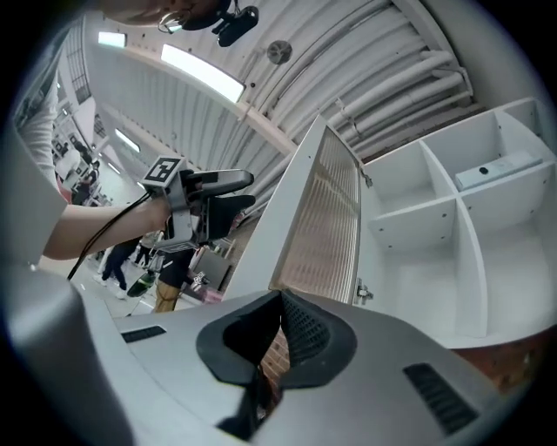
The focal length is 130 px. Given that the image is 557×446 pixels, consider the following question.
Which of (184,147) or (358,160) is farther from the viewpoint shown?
(184,147)

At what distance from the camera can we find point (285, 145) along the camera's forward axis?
1510 mm

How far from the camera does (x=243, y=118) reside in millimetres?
1313

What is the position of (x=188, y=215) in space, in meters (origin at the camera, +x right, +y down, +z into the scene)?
(-0.134, -0.010, 0.169)

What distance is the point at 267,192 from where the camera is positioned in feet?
6.72

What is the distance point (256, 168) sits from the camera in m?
2.27

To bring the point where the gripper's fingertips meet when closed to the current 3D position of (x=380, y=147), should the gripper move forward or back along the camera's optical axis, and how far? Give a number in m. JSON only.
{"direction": "forward", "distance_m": 0.828}

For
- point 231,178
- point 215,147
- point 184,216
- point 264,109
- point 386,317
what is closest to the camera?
point 386,317

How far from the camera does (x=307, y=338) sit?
67mm

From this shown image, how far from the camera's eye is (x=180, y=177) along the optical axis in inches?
6.55

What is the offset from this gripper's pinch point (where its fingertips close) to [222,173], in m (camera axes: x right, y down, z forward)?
(-0.083, -0.128, 0.080)

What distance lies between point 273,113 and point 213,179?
175.7cm

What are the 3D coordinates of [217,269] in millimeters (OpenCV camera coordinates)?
(-1235, 929, 2341)

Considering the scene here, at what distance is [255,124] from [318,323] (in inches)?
72.34

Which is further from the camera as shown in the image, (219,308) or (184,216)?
(184,216)

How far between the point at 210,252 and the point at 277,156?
2113mm

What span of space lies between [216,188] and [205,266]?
261.1 cm

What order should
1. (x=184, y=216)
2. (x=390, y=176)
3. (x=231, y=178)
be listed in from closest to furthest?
(x=184, y=216) → (x=231, y=178) → (x=390, y=176)

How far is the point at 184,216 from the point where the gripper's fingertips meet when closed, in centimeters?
15.8

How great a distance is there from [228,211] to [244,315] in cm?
18.8

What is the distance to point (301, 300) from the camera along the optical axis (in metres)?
0.09

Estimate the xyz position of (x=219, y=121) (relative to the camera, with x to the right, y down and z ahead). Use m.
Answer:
(-0.956, -1.588, 1.665)

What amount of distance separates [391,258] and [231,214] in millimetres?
628

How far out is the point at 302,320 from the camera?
0.07m

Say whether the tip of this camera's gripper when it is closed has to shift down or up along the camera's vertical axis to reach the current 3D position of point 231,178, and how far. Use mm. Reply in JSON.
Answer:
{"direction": "up", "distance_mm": 122}

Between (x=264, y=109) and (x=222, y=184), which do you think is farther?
(x=264, y=109)

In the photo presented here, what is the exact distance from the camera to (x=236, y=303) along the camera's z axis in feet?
0.26
